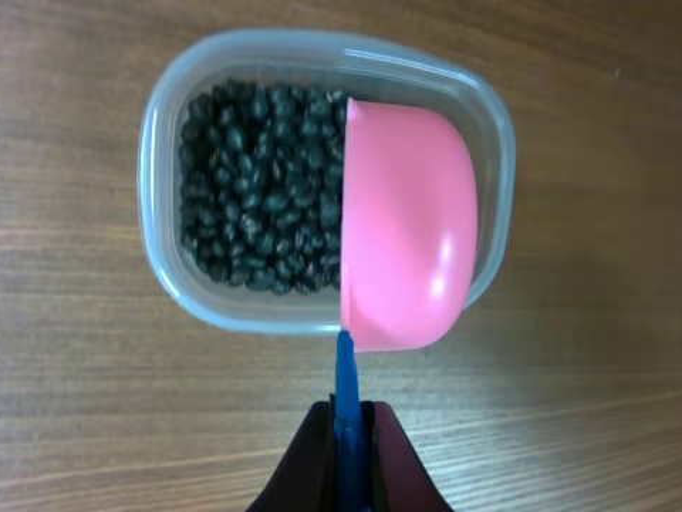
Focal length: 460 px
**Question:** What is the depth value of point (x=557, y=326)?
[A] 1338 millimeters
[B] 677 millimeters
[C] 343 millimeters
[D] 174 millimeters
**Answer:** C

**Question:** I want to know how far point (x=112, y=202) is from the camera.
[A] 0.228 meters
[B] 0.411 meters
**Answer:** A

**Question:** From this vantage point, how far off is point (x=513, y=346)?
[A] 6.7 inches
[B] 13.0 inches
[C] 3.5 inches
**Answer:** B

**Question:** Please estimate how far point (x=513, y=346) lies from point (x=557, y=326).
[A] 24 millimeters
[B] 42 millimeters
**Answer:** B

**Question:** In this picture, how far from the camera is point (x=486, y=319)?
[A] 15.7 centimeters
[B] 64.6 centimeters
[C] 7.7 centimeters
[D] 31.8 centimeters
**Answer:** D

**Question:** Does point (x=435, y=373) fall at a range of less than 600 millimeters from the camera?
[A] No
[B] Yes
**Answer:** B

